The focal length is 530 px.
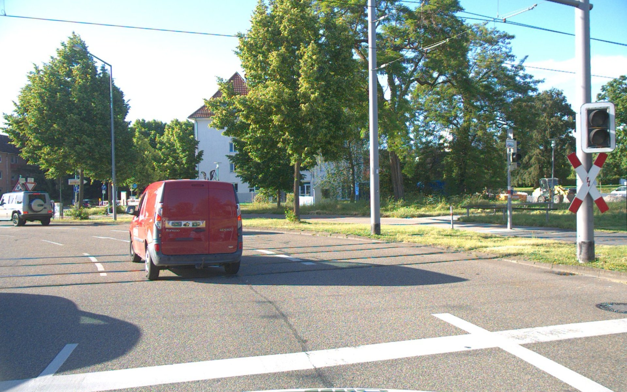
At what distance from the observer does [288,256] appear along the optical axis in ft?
42.7

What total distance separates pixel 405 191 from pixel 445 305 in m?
35.4

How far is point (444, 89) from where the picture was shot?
3776 cm

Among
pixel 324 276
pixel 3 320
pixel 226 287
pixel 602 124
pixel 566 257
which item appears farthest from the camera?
pixel 602 124

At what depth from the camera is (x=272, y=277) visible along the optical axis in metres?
9.78

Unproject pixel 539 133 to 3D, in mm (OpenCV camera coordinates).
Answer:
(15814, -4029, 37783)

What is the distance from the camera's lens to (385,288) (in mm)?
8482

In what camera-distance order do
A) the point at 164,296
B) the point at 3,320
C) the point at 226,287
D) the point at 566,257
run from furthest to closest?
1. the point at 566,257
2. the point at 226,287
3. the point at 164,296
4. the point at 3,320

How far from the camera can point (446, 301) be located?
7.40 metres

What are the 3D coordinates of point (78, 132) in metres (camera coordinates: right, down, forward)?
(-15.47, -3.70, 34.02)

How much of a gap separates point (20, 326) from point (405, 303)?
4.84 m

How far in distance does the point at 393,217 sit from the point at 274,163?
13883 millimetres

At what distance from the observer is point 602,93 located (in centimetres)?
7547

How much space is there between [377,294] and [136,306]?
3499 millimetres

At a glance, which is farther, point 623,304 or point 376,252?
point 376,252

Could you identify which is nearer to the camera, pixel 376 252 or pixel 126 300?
pixel 126 300

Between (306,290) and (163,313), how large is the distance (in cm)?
237

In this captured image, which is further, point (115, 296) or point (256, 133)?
point (256, 133)

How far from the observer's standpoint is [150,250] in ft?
31.2

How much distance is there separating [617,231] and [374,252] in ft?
35.1

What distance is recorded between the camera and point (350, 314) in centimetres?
672

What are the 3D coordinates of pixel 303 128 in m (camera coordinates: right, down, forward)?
(-0.77, -3.15, 27.18)

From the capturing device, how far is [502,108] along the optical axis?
3655 cm
